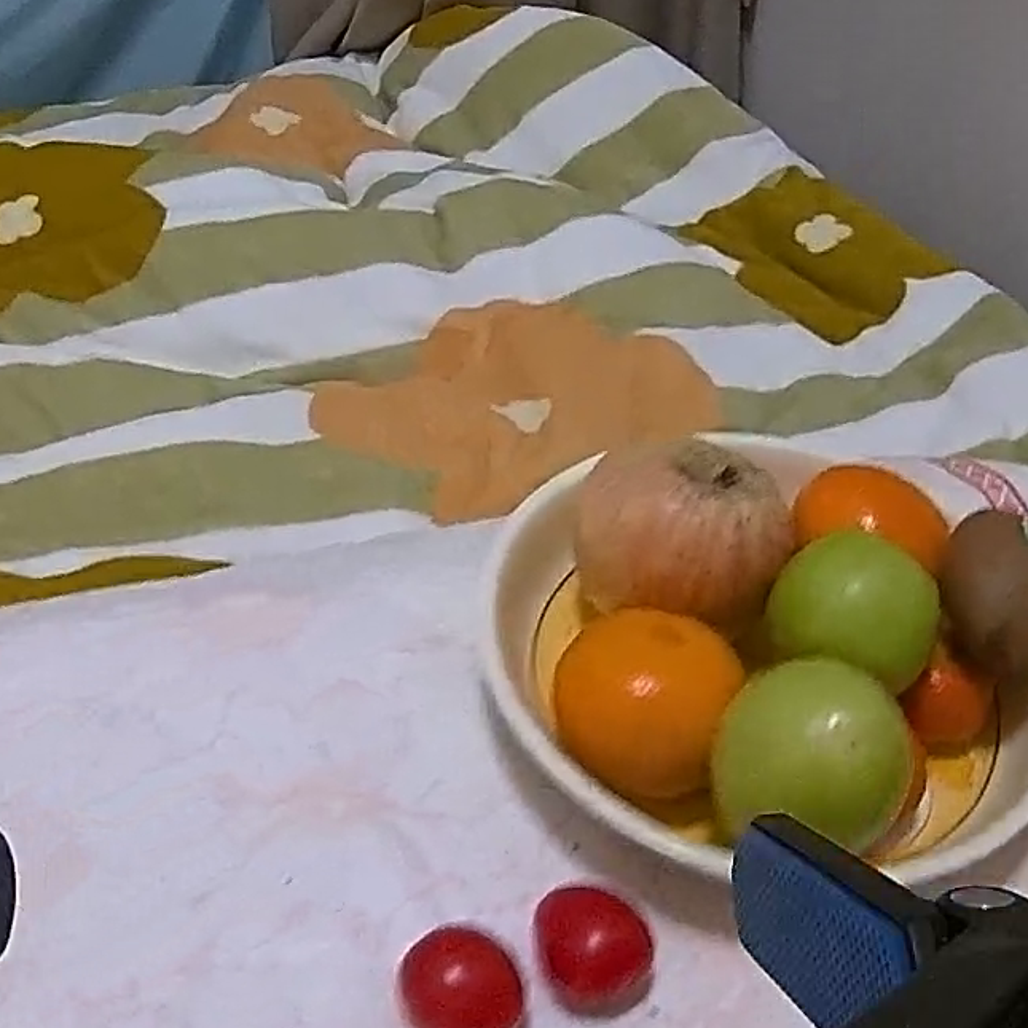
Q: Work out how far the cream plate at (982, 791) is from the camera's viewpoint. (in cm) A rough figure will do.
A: 33 cm.
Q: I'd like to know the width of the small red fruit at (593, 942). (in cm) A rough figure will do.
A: 3 cm.
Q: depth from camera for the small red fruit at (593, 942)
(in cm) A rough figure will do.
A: 29 cm.
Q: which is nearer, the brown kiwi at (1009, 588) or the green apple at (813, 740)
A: The green apple.
